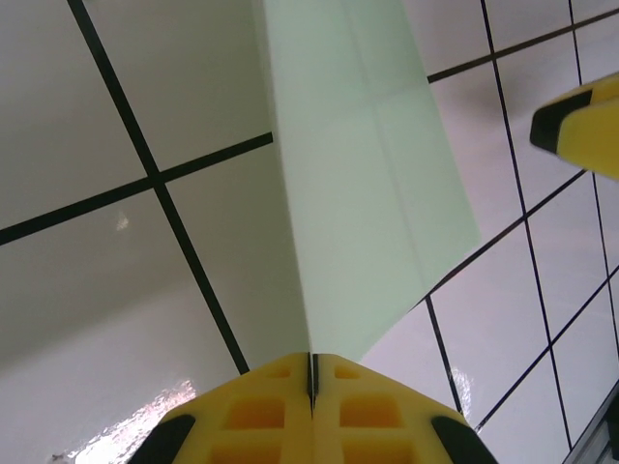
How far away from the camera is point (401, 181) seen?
184mm

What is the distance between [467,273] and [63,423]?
196mm

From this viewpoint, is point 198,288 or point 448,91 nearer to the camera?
point 198,288

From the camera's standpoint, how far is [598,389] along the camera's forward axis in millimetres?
318

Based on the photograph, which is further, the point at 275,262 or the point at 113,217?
the point at 275,262

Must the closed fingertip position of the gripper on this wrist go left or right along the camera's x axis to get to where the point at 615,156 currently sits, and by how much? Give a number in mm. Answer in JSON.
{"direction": "right", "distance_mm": 92}

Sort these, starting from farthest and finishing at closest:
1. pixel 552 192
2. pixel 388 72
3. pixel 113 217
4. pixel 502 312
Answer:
1. pixel 552 192
2. pixel 502 312
3. pixel 388 72
4. pixel 113 217

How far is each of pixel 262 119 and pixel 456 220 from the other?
12.2 centimetres

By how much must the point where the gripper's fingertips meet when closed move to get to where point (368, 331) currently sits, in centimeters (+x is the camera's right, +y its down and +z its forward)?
(2.7, 1.1, 8.4)

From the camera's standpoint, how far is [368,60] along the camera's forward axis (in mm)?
169

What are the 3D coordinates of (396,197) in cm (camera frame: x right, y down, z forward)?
(4.2, -1.7, 18.2)

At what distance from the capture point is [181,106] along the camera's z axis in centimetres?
12.8

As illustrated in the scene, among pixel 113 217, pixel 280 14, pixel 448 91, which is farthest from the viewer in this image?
pixel 448 91

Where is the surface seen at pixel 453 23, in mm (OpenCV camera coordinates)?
(76, -110, 197)

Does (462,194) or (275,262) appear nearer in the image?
(275,262)

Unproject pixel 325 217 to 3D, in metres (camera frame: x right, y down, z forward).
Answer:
(0.007, -0.007, 0.162)

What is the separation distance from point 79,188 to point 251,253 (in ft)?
0.20

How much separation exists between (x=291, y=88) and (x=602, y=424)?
15.03 inches

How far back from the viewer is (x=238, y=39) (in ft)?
0.45

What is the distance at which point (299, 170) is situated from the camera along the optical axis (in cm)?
15.4

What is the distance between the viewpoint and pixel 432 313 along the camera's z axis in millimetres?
201

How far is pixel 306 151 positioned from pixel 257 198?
0.03 metres

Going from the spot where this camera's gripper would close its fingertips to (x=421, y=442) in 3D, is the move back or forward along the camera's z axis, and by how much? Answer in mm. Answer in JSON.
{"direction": "back", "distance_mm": 37}

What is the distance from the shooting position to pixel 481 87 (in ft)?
0.70

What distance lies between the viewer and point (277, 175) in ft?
0.49

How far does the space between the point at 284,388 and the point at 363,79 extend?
139mm

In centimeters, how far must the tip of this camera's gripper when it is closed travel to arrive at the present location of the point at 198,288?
5.9
